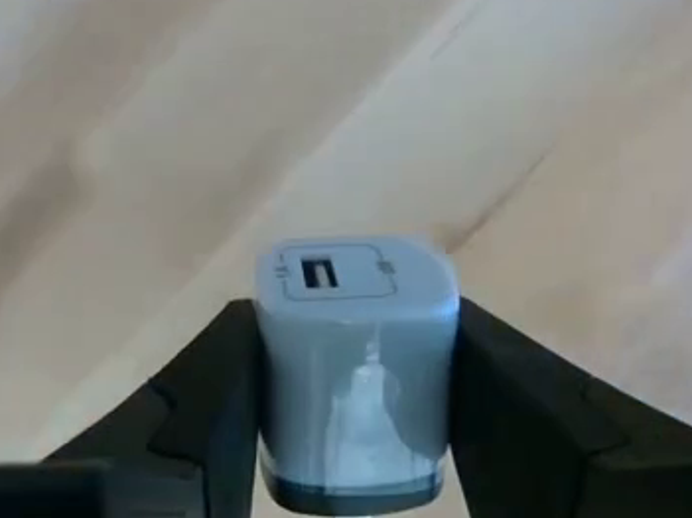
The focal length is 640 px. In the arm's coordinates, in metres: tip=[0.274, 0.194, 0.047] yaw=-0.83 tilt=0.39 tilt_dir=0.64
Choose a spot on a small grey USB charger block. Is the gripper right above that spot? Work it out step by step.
Small grey USB charger block: at (355, 377)
Going straight down, the gripper lands at: (362, 333)
Offset right in the image ≈ -0.003 m
Offset up in the image ≈ -0.003 m
Image right, in the arm's axes = (cos(yaw), sin(yaw)) = (cos(-0.83), sin(-0.83)) = (0.675, -0.738)
Image up, in the arm's axes = (-sin(yaw), cos(yaw)) = (0.738, 0.675)
Move = offset right × image right + offset up × image up = -0.003 × (0.675, -0.738) + (-0.003) × (0.738, 0.675) = (-0.004, 0.000) m
Target = tip + move = (0.274, 0.194) + (-0.004, 0.000) = (0.270, 0.194) m
Distance to move = √((-0.004)² + 0.000²) = 0.004 m
Lined up (within 0.02 m)? 0.004 < 0.02, so yes
